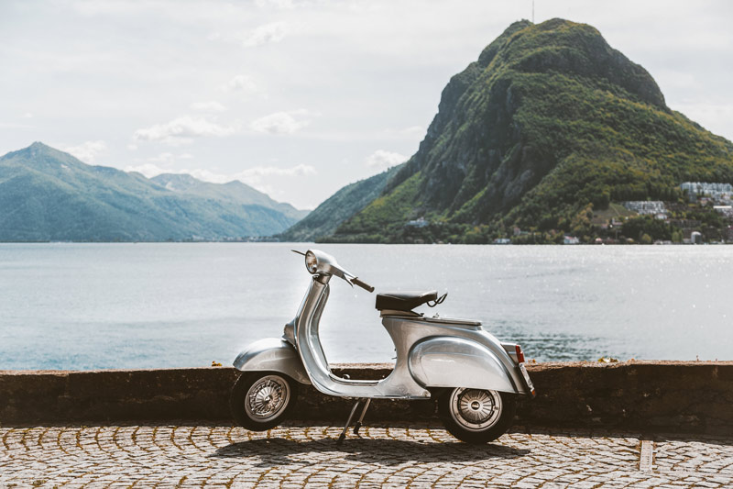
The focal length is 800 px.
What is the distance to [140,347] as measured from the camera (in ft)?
132

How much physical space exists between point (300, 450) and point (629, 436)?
2572mm

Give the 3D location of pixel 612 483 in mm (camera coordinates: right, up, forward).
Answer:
(1459, -1413, 4746)

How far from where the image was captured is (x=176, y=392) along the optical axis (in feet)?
22.3

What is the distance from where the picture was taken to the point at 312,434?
6230mm

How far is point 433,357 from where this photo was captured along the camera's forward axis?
19.0 ft

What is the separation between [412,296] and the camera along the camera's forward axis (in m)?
5.89

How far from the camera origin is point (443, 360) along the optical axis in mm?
5773

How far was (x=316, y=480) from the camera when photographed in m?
4.79

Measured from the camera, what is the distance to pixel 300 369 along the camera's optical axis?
6.05m

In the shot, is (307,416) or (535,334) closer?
(307,416)

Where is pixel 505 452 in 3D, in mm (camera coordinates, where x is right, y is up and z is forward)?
(975, -1461, 5621)

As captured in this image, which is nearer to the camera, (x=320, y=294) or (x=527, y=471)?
(x=527, y=471)

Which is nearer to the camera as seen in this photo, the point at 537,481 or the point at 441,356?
the point at 537,481

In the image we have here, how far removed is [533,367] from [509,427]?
593 mm

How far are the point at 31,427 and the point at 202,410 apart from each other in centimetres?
139

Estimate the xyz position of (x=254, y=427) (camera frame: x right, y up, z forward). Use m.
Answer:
(-0.85, -1.38, 6.04)

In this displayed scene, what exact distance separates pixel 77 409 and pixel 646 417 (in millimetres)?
4685

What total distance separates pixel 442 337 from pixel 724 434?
7.74 feet

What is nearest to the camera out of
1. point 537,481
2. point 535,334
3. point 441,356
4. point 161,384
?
point 537,481

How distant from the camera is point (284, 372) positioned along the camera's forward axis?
602 centimetres

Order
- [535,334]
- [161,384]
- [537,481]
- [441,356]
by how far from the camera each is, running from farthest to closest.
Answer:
[535,334] → [161,384] → [441,356] → [537,481]

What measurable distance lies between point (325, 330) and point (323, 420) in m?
39.0
